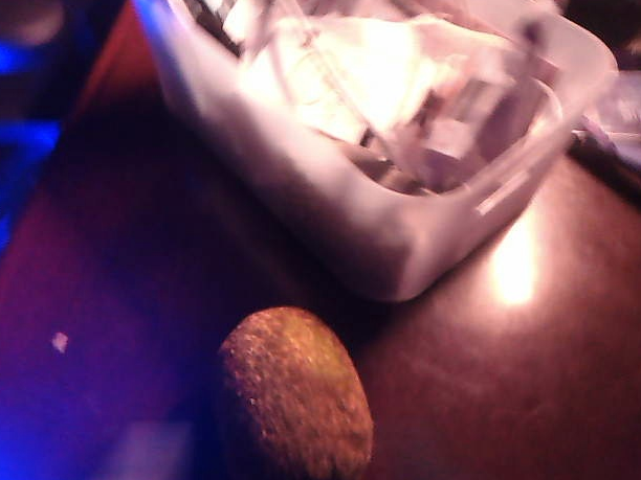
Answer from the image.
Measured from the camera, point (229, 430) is 16.2 centimeters away.
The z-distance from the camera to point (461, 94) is 17.1 centimeters.
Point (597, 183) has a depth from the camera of 28.9 centimeters.
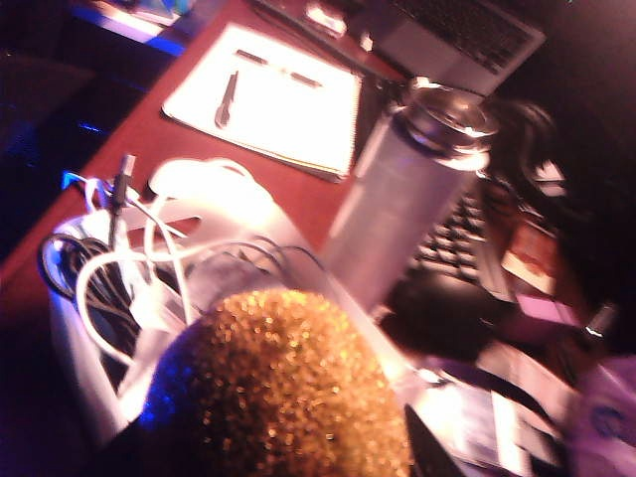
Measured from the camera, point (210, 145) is 49.4 centimeters away.
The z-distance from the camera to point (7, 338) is 28.3 centimeters.
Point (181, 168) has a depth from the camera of 43.9 centimeters.
